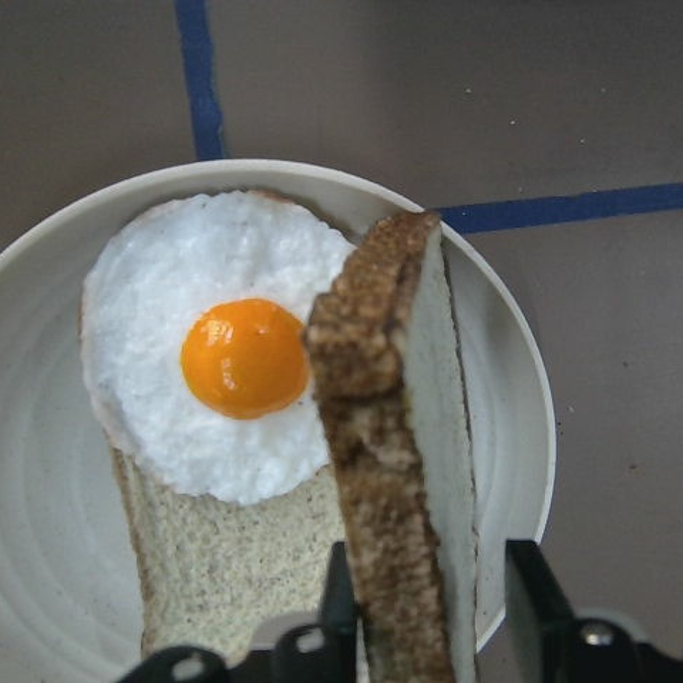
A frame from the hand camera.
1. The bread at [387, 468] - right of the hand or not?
no
